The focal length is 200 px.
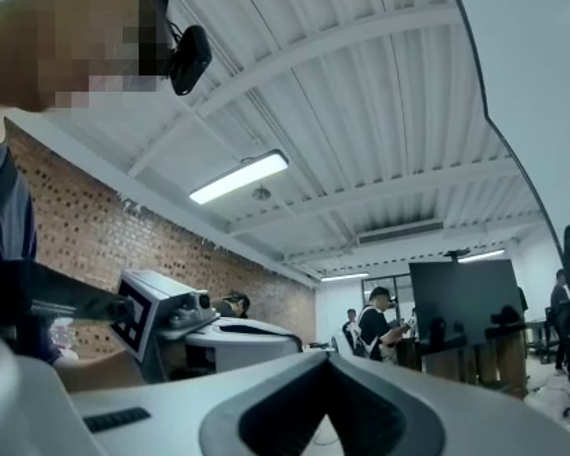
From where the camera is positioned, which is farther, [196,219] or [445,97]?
[196,219]

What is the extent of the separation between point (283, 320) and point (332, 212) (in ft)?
8.754

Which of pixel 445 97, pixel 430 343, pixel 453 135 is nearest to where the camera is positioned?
pixel 430 343

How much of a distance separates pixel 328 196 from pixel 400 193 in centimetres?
96.1

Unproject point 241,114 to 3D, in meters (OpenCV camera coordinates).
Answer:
(-0.419, -1.042, 1.798)

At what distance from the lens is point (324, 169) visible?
2.353 m

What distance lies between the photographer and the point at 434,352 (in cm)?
105.3

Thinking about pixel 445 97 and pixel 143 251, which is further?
pixel 143 251

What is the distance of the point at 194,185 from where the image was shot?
2735 mm

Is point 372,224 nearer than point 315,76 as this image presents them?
No

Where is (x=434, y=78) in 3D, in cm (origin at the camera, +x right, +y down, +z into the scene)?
(114.1, -127.3, 120.2)

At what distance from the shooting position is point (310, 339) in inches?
195.57

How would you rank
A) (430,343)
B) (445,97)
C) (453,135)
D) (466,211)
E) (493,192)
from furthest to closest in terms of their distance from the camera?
(466,211) → (493,192) → (453,135) → (445,97) → (430,343)

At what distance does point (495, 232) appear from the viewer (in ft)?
9.618

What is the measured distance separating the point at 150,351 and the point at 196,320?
56 millimetres

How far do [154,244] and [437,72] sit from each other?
338.0cm

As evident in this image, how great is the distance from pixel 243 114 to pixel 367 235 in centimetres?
256.8

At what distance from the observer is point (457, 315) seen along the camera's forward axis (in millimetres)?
1139

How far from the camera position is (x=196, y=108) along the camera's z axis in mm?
1561

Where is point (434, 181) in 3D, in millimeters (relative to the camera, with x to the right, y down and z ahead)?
(1767, -610, 2031)

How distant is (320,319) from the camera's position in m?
4.574

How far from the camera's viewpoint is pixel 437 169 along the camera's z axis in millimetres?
2044

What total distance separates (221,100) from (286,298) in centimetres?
409.1
